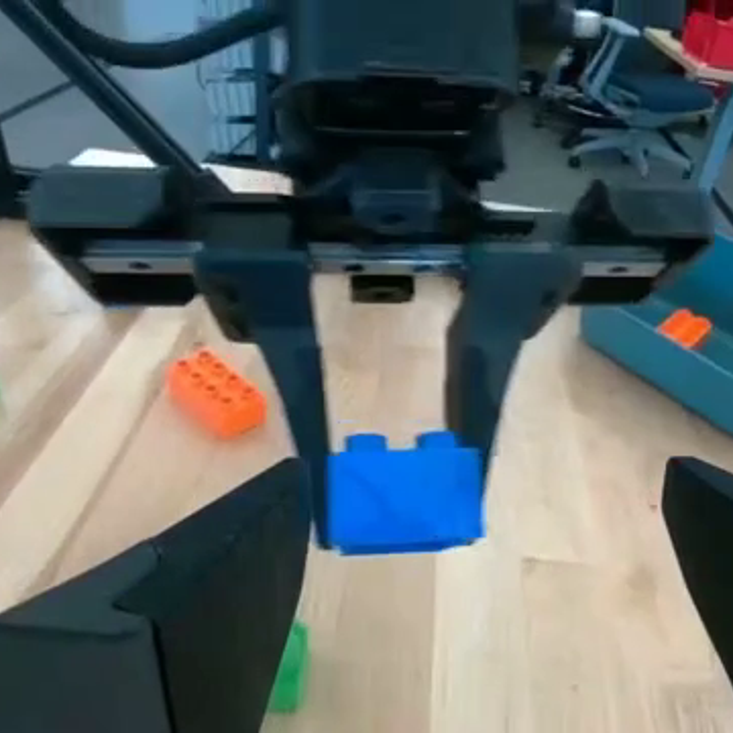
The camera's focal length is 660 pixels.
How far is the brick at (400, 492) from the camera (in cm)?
15.3
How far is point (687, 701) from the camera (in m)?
0.305
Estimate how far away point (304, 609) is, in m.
0.318
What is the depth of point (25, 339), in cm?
45.6
